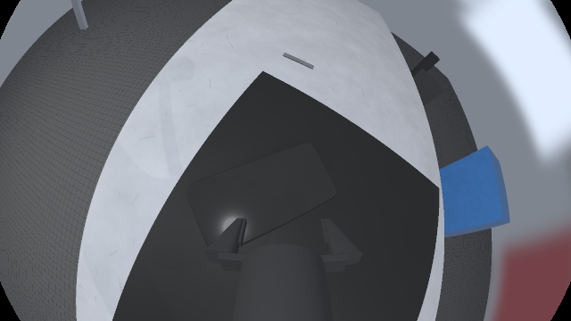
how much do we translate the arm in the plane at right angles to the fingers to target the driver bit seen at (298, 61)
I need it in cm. Right by 2 centimeters; up by 14 centimeters.
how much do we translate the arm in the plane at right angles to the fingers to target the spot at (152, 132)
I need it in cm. Left by 15 centimeters; up by 7 centimeters.
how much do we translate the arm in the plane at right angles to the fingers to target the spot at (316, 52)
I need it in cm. Right by 6 centimeters; up by 17 centimeters.
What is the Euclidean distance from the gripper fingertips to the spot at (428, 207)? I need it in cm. 27 centimeters.
